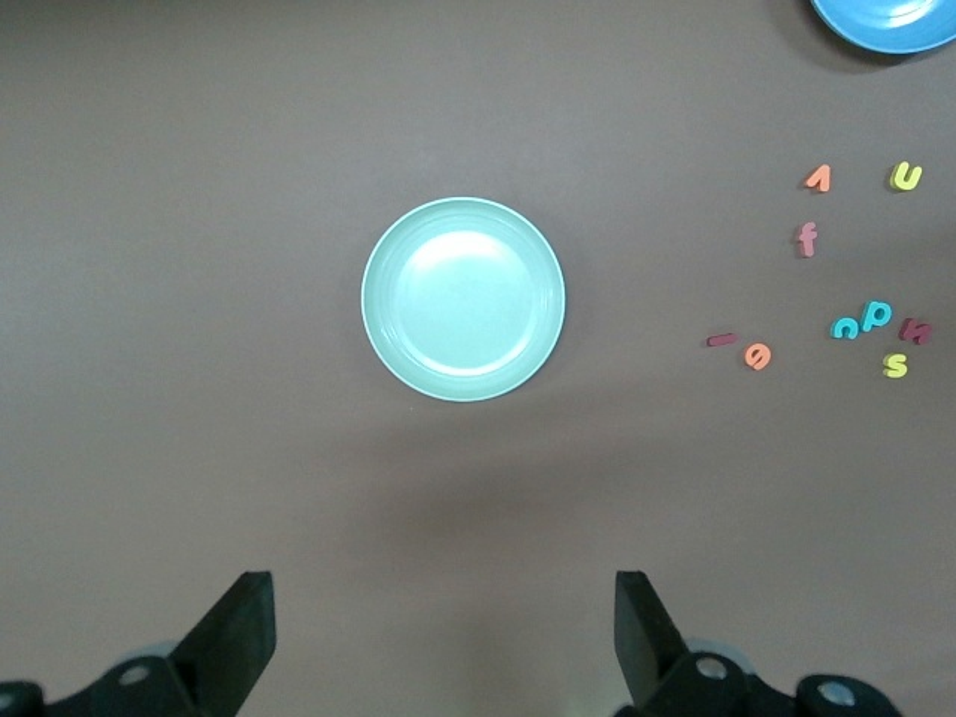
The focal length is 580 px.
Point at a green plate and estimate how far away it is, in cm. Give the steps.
Location: (463, 284)
Opposite edges: (463, 197), (463, 401)
Size in the image = 401 - 197 = 204 px
Actual size: about 19.7 cm
Depth = focal length * actual size / size in the image = 580 * 19.7 / 204 = 56.0 cm
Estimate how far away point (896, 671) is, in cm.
64.5
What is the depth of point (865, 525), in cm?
61.9
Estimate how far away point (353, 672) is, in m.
0.65
